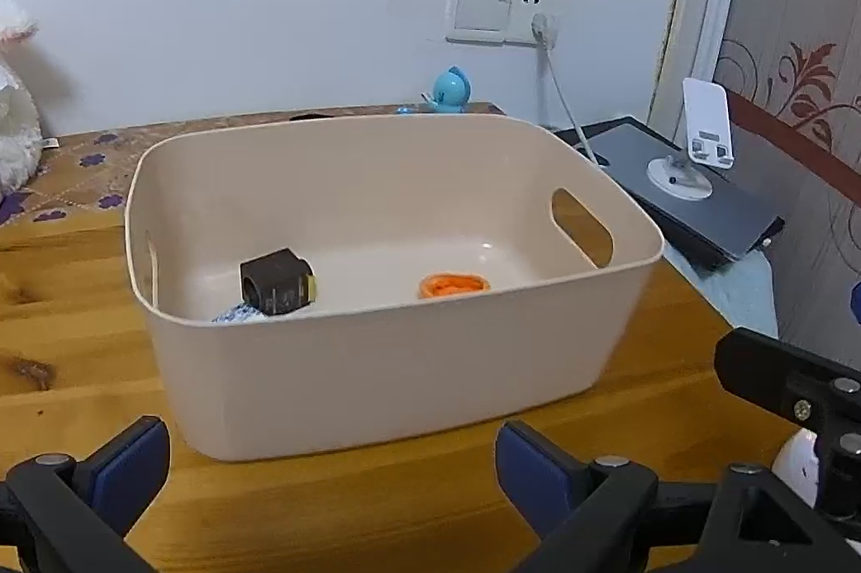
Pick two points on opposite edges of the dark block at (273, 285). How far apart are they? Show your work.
Physical size ≈ 5.6 cm
Opposite edges: (241, 296), (312, 272)
Size in pixels = sqrt((312 - 241)^2 + (296 - 272)^2) = 75 px
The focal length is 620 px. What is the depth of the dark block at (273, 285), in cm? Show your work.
Depth = focal length * physical size / size in pixels = 620 * 5.6 / 75 = 46.3 cm
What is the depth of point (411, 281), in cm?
48.4
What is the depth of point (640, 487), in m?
0.089
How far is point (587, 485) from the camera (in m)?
0.105
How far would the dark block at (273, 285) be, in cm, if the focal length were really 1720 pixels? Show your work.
Depth = focal length * physical size / size in pixels = 1720 * 5.6 / 75 = 128.4 cm
